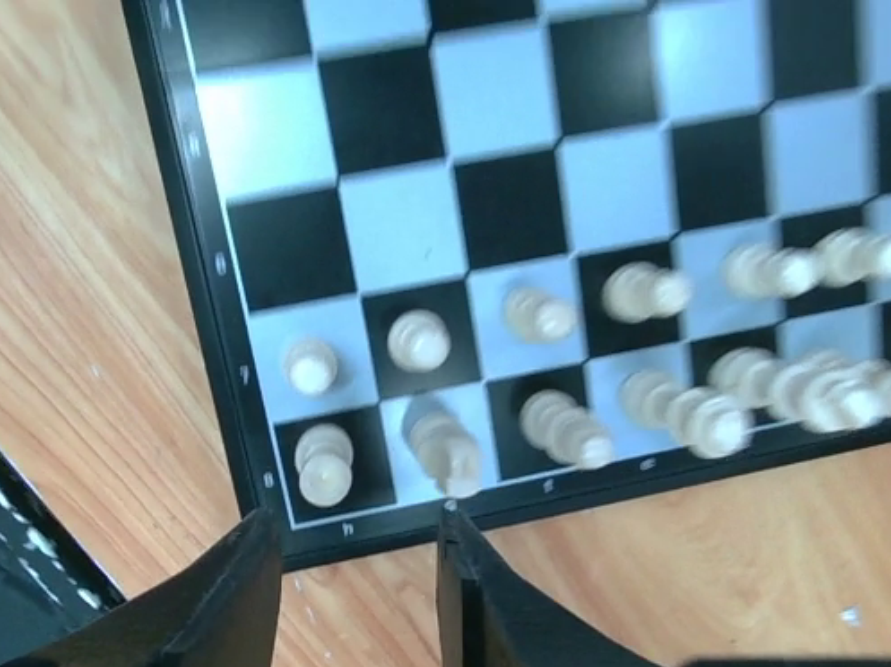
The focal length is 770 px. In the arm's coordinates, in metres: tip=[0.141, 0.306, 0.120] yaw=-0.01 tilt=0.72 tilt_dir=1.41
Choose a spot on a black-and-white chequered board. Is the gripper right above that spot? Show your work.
Black-and-white chequered board: at (431, 151)
Going straight down, the gripper lands at: (341, 473)
Gap right in the picture: about 0.026 m
Gap up in the picture: about 0.084 m
Picture right, in the arm's axes = (cos(yaw), sin(yaw)) = (cos(-0.01), sin(-0.01)) = (1.000, -0.010)
Picture up, in the arm's axes = (-sin(yaw), cos(yaw)) = (0.010, 1.000)
Move = gap right * picture right + gap up * picture up = 0.026 * (1.000, -0.010) + 0.084 * (0.010, 1.000) = (0.027, 0.084) m
New position = tip + move = (0.141, 0.306) + (0.027, 0.084) = (0.168, 0.390) m
Distance to move = sqrt(0.027^2 + 0.084^2) = 0.088 m
Lined up (within 0.02 m)? 0.088 >= 0.02, so no
